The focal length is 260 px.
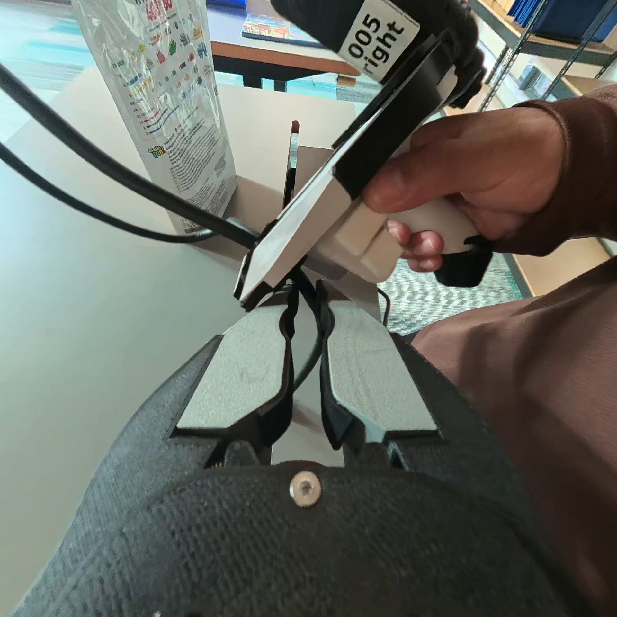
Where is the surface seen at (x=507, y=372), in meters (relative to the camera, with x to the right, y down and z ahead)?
(0.176, 0.057, 0.230)

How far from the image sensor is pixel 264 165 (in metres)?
0.586

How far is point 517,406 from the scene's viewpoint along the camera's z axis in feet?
0.692

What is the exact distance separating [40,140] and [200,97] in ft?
1.453

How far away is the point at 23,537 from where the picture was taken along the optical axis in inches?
10.00

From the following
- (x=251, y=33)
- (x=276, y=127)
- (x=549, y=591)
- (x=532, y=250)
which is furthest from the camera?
(x=251, y=33)

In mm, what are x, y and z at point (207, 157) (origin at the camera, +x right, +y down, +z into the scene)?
(-161, -240, 413)

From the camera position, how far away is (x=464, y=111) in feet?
7.500

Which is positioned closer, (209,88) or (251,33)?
(209,88)

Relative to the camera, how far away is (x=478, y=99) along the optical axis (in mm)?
2406

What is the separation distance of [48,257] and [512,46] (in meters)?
2.493

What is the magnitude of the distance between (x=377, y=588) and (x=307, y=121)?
2.805ft

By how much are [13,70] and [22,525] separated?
10.965ft

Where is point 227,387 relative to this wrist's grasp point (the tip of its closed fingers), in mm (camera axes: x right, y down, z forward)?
(-23, 38, -78)

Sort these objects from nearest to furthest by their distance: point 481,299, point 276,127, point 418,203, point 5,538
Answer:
point 418,203 → point 5,538 → point 276,127 → point 481,299

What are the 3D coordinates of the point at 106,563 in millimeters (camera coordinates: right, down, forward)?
(-32, 41, 41)

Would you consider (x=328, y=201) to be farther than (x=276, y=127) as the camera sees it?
No

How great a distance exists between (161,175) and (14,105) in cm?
260.7

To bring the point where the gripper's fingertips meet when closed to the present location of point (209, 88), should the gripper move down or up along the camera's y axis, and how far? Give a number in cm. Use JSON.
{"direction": "up", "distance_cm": 31.5}

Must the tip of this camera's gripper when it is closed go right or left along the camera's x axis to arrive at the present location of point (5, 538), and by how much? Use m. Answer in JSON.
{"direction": "left", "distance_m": 0.295}

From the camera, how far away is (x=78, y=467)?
0.938 ft

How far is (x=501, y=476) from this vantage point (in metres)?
0.055

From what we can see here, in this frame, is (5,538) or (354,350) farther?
(5,538)

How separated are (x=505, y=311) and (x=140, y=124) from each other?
454mm

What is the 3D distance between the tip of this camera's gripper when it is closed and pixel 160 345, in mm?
301

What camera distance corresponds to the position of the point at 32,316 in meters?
0.363

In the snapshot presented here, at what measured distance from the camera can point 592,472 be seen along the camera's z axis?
0.158m
